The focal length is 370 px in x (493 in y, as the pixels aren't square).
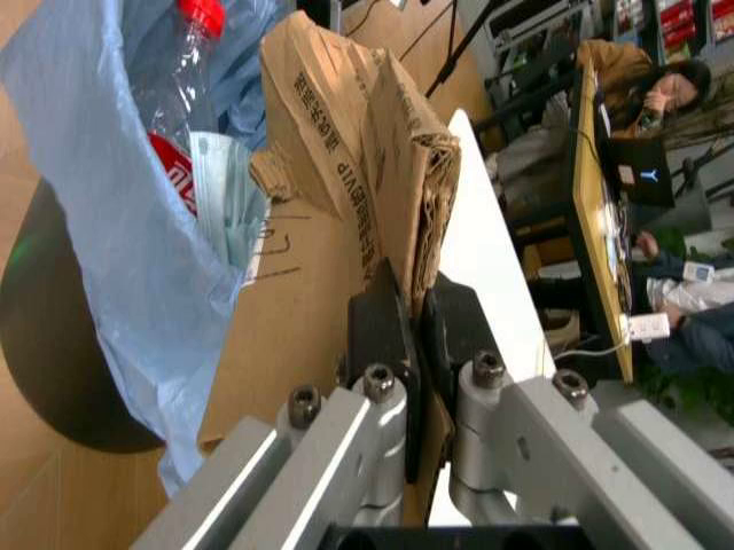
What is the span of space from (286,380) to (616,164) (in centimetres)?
196.9

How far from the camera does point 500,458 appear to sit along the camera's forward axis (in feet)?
0.269

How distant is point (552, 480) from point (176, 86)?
0.276 metres

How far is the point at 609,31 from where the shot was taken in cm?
262.2

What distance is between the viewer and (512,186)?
2182 mm

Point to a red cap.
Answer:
(203, 15)

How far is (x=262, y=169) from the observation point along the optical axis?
189 mm

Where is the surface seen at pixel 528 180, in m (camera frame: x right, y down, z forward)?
(0.941, -0.420, 2.126)

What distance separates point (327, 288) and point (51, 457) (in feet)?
2.945

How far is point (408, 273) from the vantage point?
11.7 centimetres

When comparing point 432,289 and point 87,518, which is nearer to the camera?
point 432,289

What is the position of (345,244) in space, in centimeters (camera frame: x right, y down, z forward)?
(-0.8, -1.1, 16.5)

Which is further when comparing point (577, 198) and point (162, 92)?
point (577, 198)

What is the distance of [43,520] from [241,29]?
2.816 feet

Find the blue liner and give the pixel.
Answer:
(103, 172)

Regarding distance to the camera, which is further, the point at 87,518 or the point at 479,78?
the point at 479,78

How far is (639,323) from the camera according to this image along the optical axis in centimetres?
149.8

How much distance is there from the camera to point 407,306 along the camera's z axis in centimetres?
11.4

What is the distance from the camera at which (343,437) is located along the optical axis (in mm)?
68
